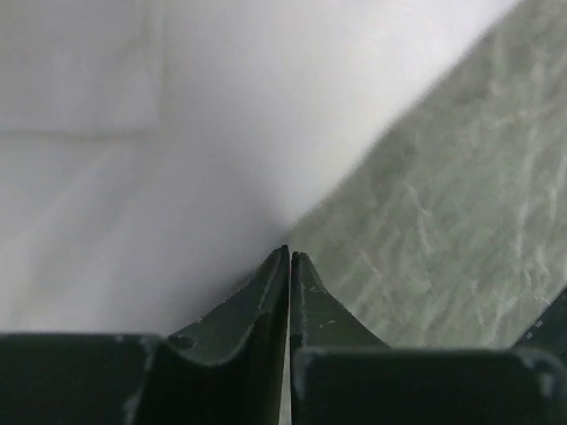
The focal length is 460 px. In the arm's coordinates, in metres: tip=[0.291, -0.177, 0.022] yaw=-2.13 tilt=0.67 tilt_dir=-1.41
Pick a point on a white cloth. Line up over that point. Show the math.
White cloth: at (307, 33)
Spot straight below the gripper: (272, 243)
Gap right in the image ≈ 0.012 m
Gap up in the image ≈ 0.069 m
Image right, in the arm's axes = (cos(yaw), sin(yaw)) = (cos(-2.13), sin(-2.13)) = (-0.531, -0.848)
Image up, in the arm's axes = (-sin(yaw), cos(yaw)) = (0.848, -0.531)
Move = gap right × image right + gap up × image up = 0.012 × (-0.531, -0.848) + 0.069 × (0.848, -0.531) = (0.052, -0.047) m
New position = tip + move = (0.291, -0.177) + (0.052, -0.047) = (0.343, -0.224) m
Length of the move = √(0.052² + (-0.047)²) = 0.070 m
Lined up before the move (within 0.02 m)? 0.070 ≥ 0.02, so no
